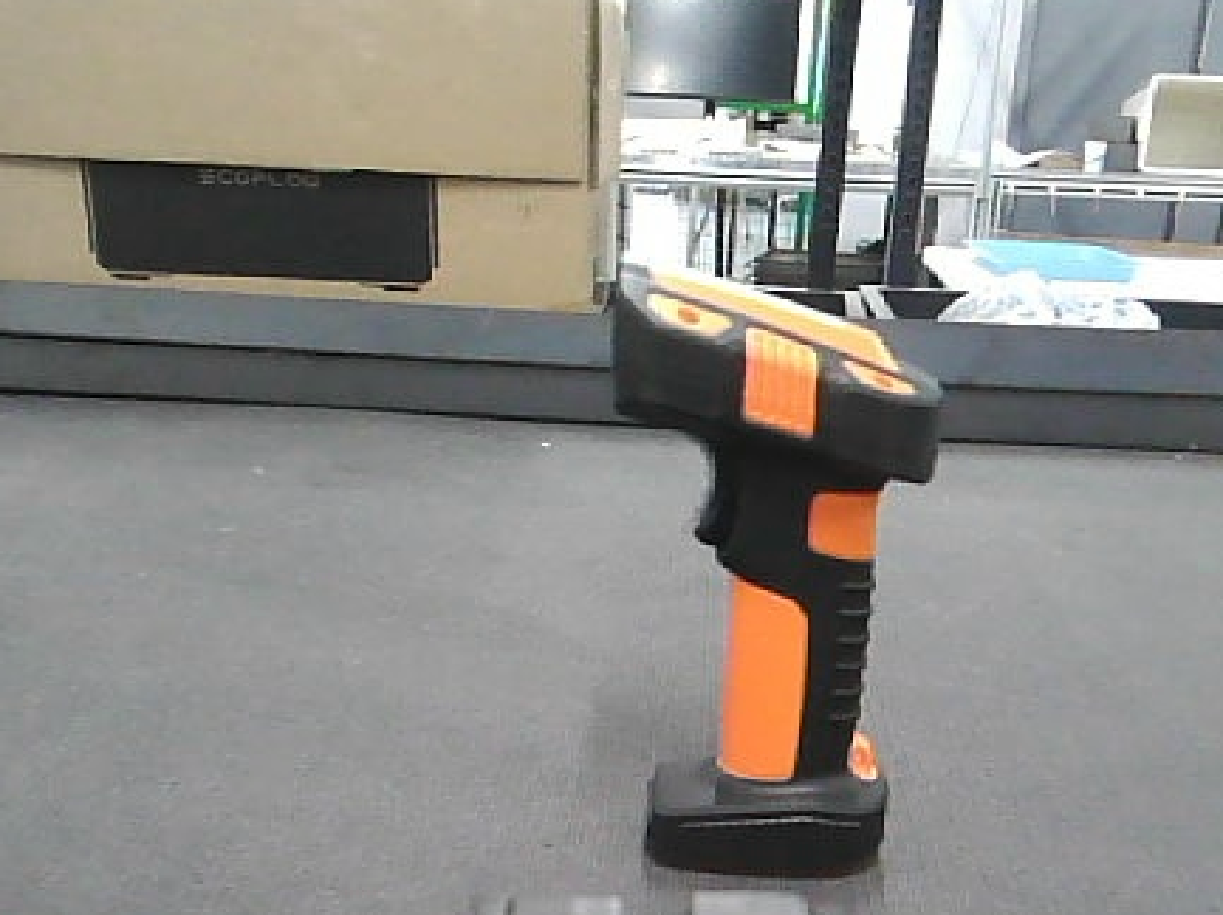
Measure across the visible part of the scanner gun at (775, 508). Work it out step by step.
Actual size ≈ 18.0 cm
Edge pixels: (775, 295), (775, 874)
Size in pixels = 874 − 295 = 579 px
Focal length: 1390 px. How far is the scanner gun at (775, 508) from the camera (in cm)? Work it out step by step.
Depth = focal length × actual size ÷ size in pixels = 1390 × 18.0 ÷ 579 = 43.2 cm
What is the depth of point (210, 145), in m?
0.994
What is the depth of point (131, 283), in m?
1.032
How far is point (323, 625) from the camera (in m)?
0.636
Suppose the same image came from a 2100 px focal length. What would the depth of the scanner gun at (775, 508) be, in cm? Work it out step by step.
Depth = focal length × actual size ÷ size in pixels = 2100 × 18.0 ÷ 579 = 65.3 cm
